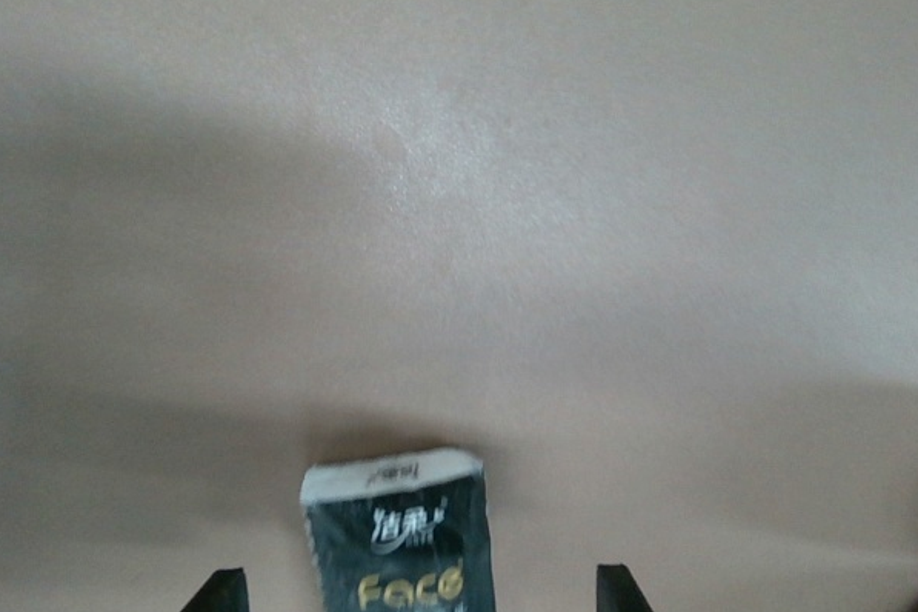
Operator: How far is it from the fingertips to the black printed packet in mm? A rough figure will do.
Robot: 15 millimeters
